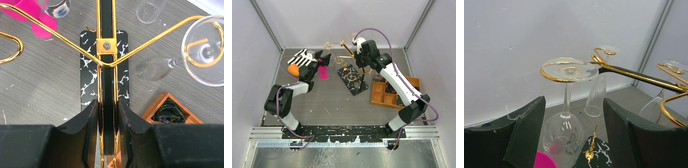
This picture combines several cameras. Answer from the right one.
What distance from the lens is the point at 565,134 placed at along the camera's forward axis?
204 mm

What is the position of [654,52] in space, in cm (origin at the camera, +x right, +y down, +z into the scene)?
(43.2, -17.5, 75.0)

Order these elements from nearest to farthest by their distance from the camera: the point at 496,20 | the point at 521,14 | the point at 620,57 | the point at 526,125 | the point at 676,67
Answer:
the point at 526,125, the point at 676,67, the point at 496,20, the point at 521,14, the point at 620,57

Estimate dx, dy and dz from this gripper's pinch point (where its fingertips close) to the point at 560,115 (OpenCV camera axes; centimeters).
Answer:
(-2.1, 3.0, 6.0)

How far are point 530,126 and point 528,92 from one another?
0.418 meters

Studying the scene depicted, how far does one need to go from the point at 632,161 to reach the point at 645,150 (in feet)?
0.064

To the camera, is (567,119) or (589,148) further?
(589,148)

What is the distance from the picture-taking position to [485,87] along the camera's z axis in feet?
1.335

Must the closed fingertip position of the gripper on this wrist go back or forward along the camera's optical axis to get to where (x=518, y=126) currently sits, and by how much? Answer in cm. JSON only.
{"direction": "back", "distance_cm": 7.1}

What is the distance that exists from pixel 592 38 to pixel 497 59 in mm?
340

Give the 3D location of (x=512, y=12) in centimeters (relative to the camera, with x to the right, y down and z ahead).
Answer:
(-16.7, -18.8, 35.4)

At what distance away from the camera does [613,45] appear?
2.005ft

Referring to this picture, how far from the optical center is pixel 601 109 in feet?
1.725

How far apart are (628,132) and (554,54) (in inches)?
17.16

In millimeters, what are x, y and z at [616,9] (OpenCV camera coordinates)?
(160, -294, 530)

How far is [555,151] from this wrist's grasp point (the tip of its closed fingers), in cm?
10.4

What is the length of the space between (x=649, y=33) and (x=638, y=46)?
0.291 ft

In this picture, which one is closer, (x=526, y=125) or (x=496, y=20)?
(x=526, y=125)

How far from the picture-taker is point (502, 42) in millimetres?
375

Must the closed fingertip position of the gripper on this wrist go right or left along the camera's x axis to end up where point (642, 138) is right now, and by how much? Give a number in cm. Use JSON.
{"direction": "right", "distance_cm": 3.3}

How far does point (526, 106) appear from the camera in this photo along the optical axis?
0.109 metres

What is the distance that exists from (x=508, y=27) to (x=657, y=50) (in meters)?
0.722

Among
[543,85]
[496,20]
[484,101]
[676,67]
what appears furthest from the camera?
[543,85]

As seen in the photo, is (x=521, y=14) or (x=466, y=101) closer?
(x=521, y=14)

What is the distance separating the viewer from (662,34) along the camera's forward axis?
70.2 centimetres

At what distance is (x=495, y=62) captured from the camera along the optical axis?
1.279 feet

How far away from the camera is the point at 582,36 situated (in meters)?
0.506
